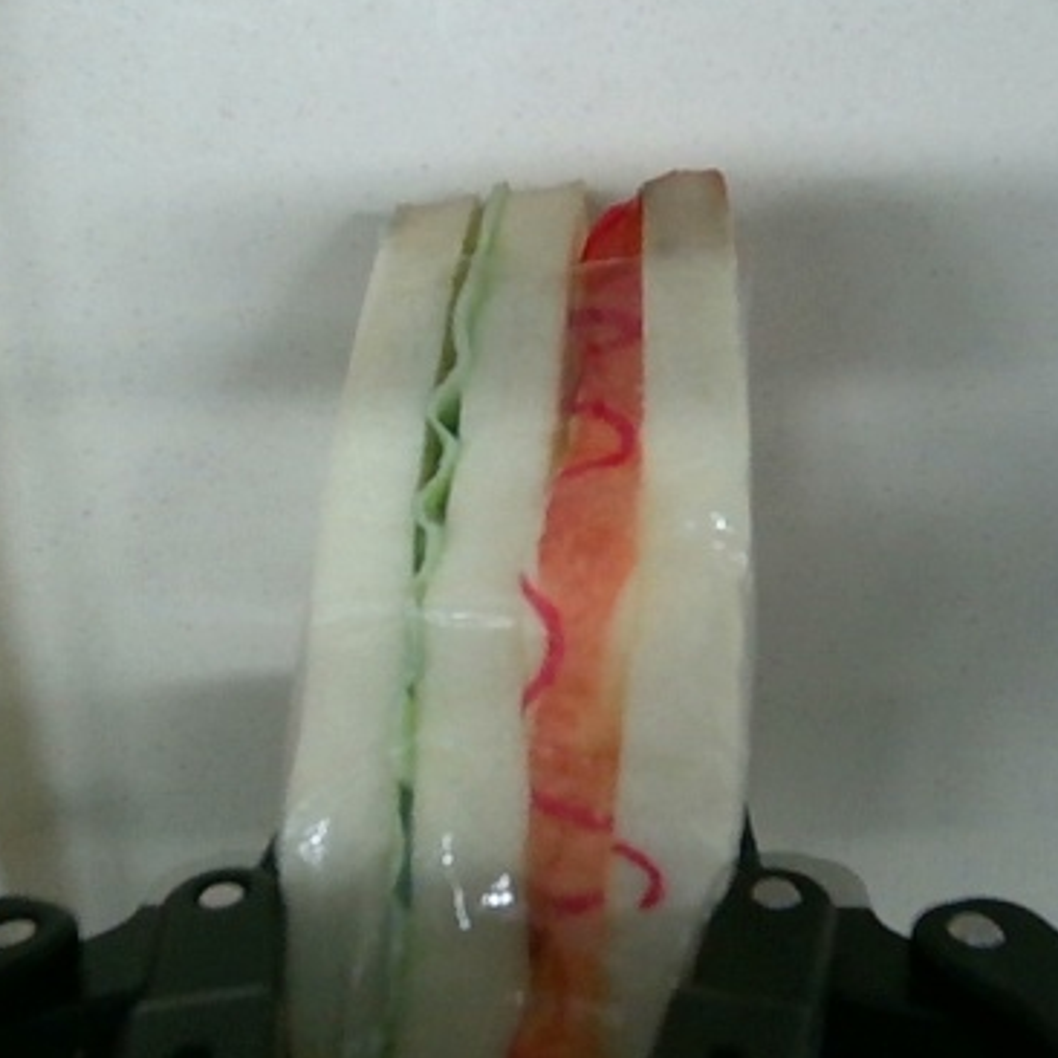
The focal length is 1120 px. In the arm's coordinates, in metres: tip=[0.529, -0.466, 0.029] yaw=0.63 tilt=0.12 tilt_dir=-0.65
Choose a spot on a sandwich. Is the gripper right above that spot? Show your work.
Sandwich: at (530, 654)
Spot straight below the gripper: (539, 710)
Error right in the image ≈ 0.002 m
Error up in the image ≈ 0.042 m
Image right, in the arm's axes = (cos(yaw), sin(yaw)) = (cos(0.63), sin(0.63)) = (0.808, 0.589)
Image up, in the arm's axes = (-sin(yaw), cos(yaw)) = (-0.589, 0.808)
Move = error right · image right + error up · image up = 0.002 · (0.808, 0.589) + 0.042 · (-0.589, 0.808) = (-0.023, 0.035) m
Goal = tip + move = (0.529, -0.466) + (-0.023, 0.035) = (0.506, -0.431) m
Length of the move = √((-0.023)² + 0.035²) = 0.042 m
Lined up (within 0.02 m)? 0.042 ≥ 0.02, so no
